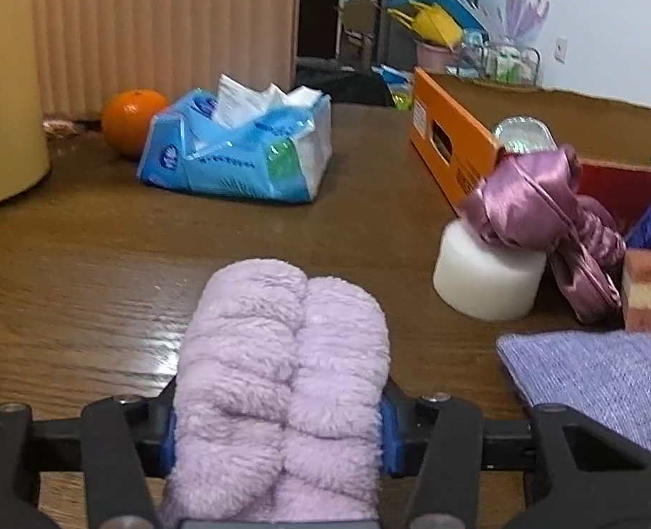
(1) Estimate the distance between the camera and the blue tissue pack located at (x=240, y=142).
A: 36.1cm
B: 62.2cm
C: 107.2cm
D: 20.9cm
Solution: A
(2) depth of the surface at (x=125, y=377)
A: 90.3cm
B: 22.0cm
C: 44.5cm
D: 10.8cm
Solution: B
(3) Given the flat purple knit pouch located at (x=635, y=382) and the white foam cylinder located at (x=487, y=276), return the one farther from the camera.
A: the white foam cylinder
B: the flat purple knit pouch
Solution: A
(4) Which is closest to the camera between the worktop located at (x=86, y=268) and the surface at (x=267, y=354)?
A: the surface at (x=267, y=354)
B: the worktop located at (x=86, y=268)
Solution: A
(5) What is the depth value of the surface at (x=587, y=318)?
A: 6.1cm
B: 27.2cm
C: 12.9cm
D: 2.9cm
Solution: B
